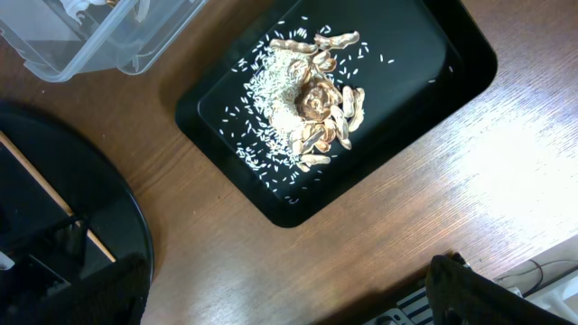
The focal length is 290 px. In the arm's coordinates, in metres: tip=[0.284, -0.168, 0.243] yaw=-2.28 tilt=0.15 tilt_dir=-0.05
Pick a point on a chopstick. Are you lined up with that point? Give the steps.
Chopstick: pixel (39, 179)
Going straight down, the gripper lands at: (307, 126)
Error right in the image ≈ -0.350 m
Error up in the image ≈ -0.079 m
Image right, in the arm's axes = (cos(yaw), sin(yaw)) = (cos(-2.28), sin(-2.28)) = (-0.651, -0.759)
Image up, in the arm's axes = (-sin(yaw), cos(yaw)) = (0.759, -0.651)
Move = error right * image right + error up * image up = -0.350 * (-0.651, -0.759) + (-0.079) * (0.759, -0.651) = (0.168, 0.317) m
Target = tip + move = (0.284, -0.168) + (0.168, 0.317) = (0.452, 0.149) m
Distance to move = sqrt(0.168^2 + 0.317^2) = 0.359 m
Lined up (within 0.02 m)? 0.359 >= 0.02, so no
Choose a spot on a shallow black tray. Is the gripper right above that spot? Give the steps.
Shallow black tray: pixel (424, 34)
Going straight down, the gripper lands at: (307, 126)
Error right in the image ≈ 0.114 m
Error up in the image ≈ 0.094 m
Image right, in the arm's axes = (cos(yaw), sin(yaw)) = (cos(-2.28), sin(-2.28)) = (-0.651, -0.759)
Image up, in the arm's axes = (-sin(yaw), cos(yaw)) = (0.759, -0.651)
Move = error right * image right + error up * image up = 0.114 * (-0.651, -0.759) + 0.094 * (0.759, -0.651) = (-0.003, -0.148) m
Target = tip + move = (0.284, -0.168) + (-0.003, -0.148) = (0.281, -0.316) m
Distance to move = sqrt((-0.003)^2 + (-0.148)^2) = 0.148 m
Lined up (within 0.02 m)? 0.148 >= 0.02, so no
